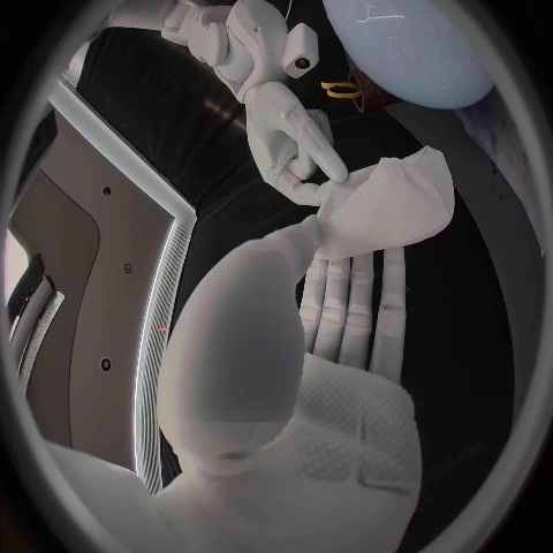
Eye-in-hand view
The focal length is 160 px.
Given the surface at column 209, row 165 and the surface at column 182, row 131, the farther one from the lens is the surface at column 209, row 165.
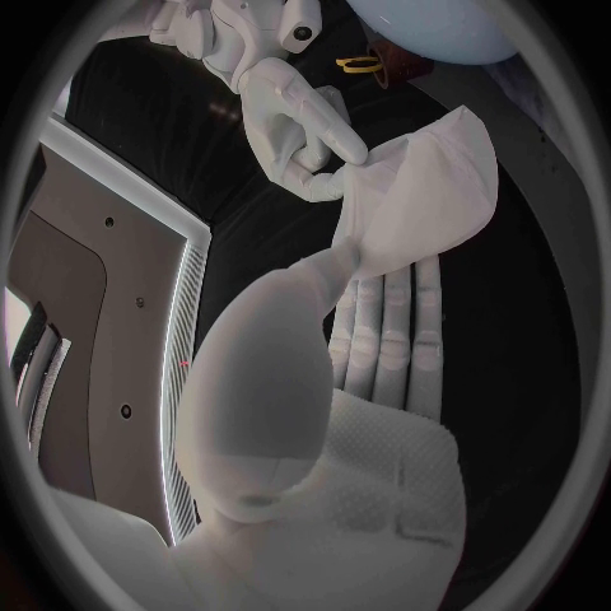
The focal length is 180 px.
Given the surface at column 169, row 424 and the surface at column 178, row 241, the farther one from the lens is the surface at column 178, row 241.
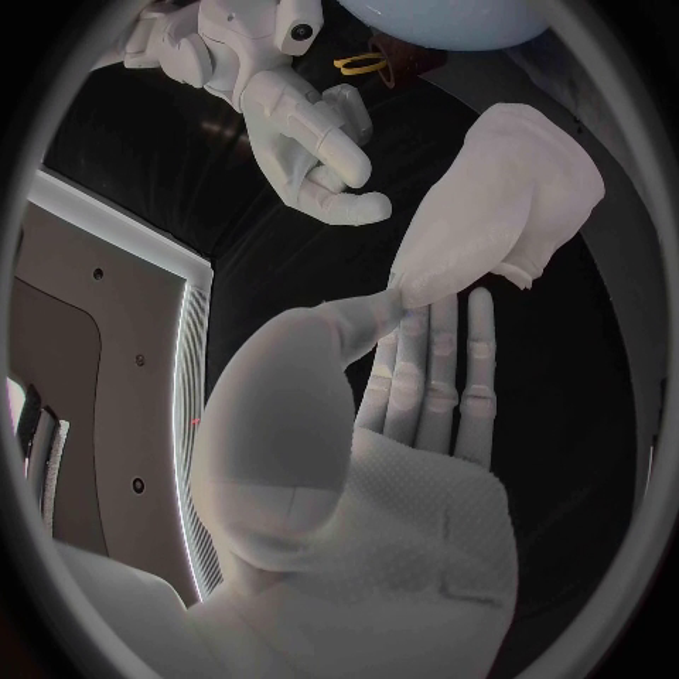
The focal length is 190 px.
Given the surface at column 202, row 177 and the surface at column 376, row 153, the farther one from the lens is the surface at column 202, row 177.
